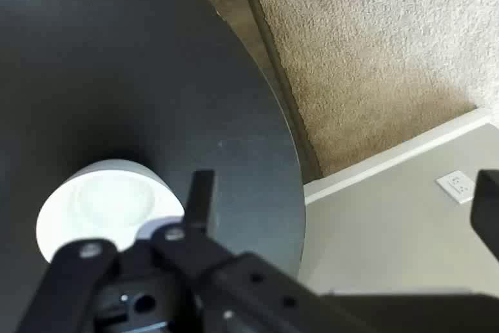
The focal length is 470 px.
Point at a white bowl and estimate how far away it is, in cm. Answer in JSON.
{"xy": [116, 197], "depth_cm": 61.0}
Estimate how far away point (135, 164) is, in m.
0.56
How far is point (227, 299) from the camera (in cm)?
8.9
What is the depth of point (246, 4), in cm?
110.5
